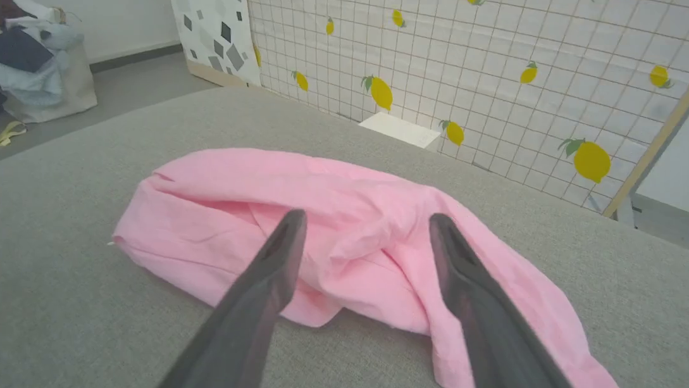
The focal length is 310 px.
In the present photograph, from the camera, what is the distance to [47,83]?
3.538ft

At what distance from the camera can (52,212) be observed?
294 mm

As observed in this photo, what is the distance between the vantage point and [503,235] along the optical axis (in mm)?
278

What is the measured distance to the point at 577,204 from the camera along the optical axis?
29.84 inches

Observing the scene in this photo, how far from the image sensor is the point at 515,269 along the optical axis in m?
0.204

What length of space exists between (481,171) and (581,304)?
180 mm

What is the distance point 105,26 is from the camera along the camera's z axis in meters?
1.532

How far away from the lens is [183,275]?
21.2 centimetres

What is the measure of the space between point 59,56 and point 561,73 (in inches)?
61.76

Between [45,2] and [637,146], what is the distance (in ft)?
7.153

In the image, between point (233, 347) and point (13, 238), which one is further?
point (13, 238)

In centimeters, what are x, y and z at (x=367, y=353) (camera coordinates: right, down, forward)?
(1.5, 9.9, 19.5)

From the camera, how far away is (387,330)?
0.205m

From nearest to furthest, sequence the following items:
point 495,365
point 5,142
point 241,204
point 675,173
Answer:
point 495,365, point 241,204, point 675,173, point 5,142

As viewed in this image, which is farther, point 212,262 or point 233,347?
point 212,262

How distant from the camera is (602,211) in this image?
0.728m

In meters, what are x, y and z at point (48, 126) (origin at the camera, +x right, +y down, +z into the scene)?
(-1.128, -0.256, 1.183)

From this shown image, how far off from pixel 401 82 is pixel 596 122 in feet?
1.607

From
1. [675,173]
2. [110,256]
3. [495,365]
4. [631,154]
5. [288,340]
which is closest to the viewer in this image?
[495,365]

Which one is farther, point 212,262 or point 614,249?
point 614,249

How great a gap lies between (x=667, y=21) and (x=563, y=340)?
0.689 metres

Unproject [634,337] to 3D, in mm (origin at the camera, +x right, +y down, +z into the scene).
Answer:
(201, 100, 202)

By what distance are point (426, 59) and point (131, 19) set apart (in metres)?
1.629
